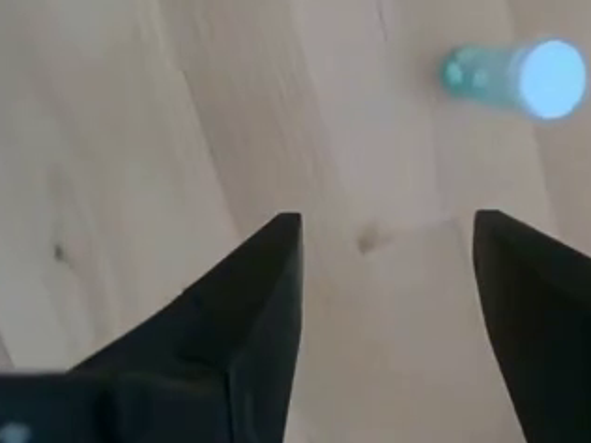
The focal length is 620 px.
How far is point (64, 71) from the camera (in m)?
0.219
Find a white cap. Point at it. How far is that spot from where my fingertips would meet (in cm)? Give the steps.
Where the fingertips would meet: at (391, 242), depth: about 10.9 cm
White cap: at (552, 75), depth: about 20.4 cm
Forward = object depth - fingertip depth = 20.4 - 10.9 = 9.5 cm
Right of the fingertips: about 6.3 cm
Down from the fingertips: about -3.9 cm
Distance = sqrt(forward^2 + right^2 + down^2) = sqrt(9.5^2 + 6.3^2 + (-3.9)^2) = 12.0 cm
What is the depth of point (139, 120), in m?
0.229
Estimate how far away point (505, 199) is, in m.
0.277
